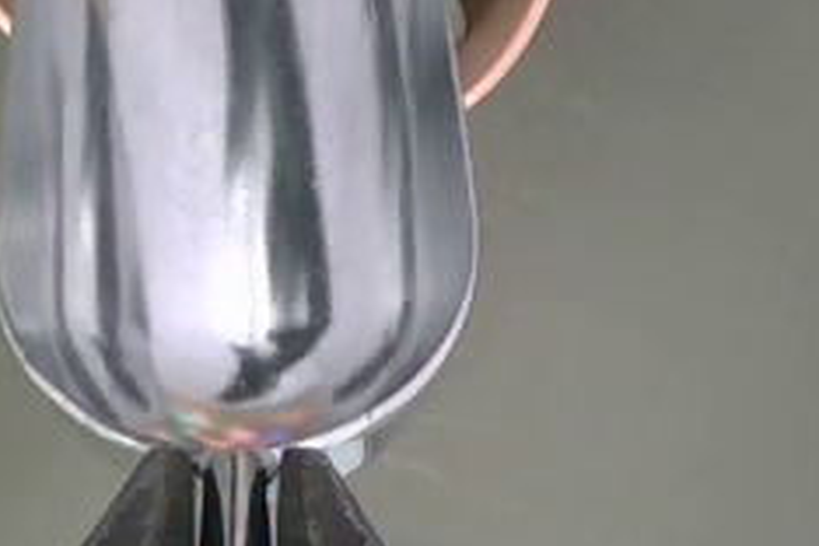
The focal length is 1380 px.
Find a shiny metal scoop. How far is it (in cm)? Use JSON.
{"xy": [232, 187], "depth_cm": 12.5}
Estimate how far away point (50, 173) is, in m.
0.132
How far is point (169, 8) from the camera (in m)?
0.128
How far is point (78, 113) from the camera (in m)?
0.131
